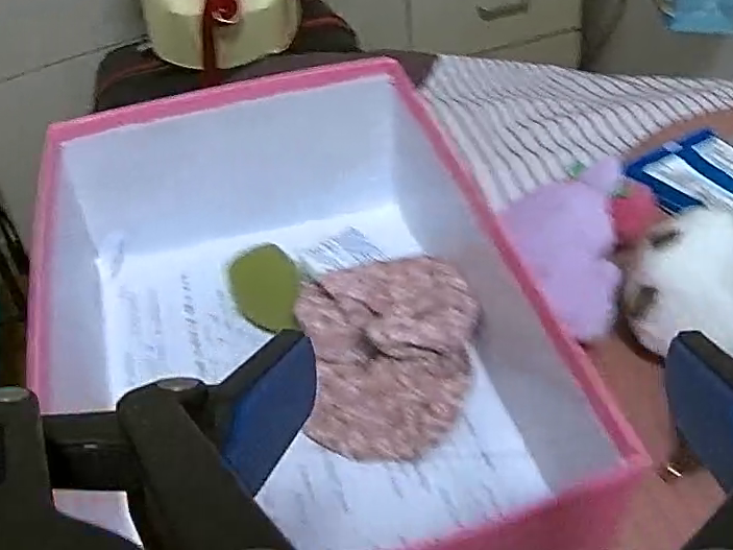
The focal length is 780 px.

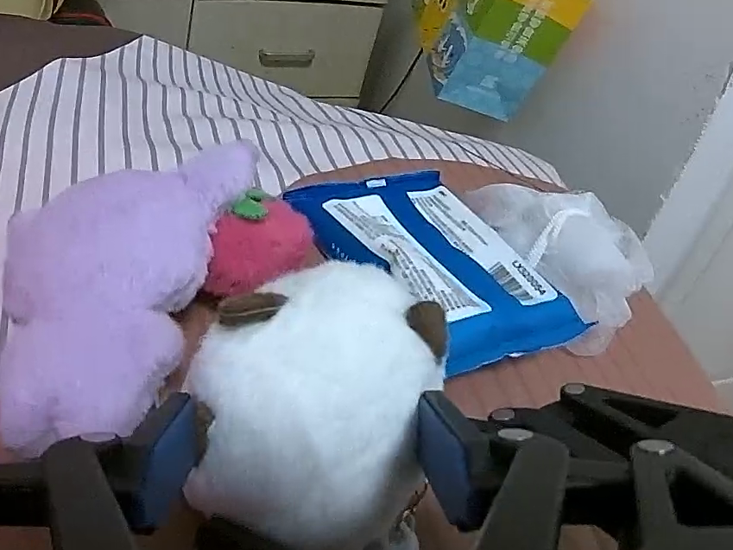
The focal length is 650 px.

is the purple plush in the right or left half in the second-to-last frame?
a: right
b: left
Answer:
a
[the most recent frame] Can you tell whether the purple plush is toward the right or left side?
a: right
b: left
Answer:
b
